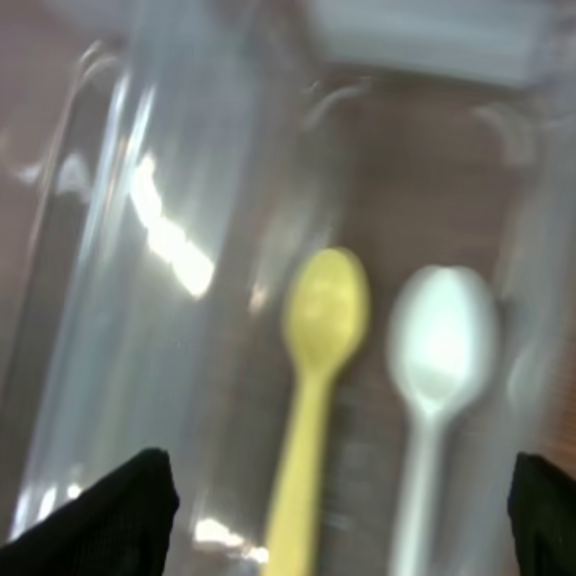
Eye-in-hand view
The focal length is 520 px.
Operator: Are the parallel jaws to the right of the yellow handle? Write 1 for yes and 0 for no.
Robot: 1
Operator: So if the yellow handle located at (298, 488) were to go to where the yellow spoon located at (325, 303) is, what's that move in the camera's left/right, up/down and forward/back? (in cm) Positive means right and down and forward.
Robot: 1.3, -8.5, -0.4
